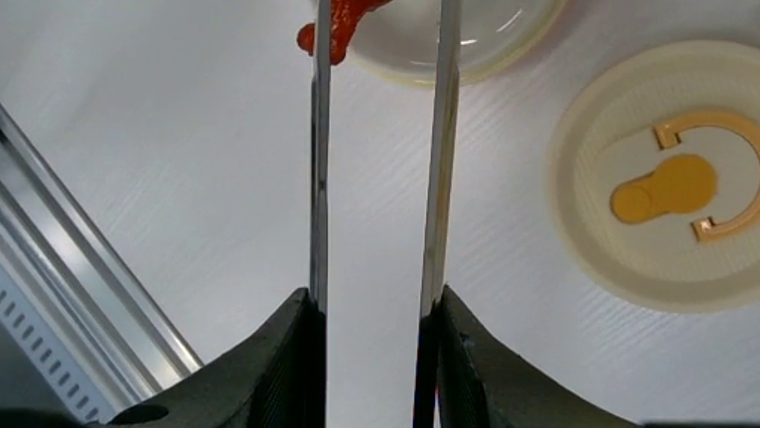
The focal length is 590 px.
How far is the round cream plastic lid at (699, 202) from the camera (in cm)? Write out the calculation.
True span ≈ 11.2 cm
Endpoints: (699, 42), (699, 310)
Apparent span = 310 - 42 = 268 px
Distance from the camera = focal length · true span / apparent span = 590 · 11.2 / 268 = 24.7 cm
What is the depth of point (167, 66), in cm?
33.5
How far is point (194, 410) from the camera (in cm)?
7.4
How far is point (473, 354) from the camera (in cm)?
9.9
